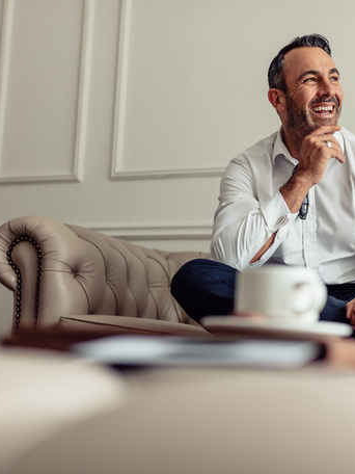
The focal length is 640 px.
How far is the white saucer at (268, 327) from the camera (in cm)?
59.7
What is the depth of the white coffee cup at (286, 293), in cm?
72.9
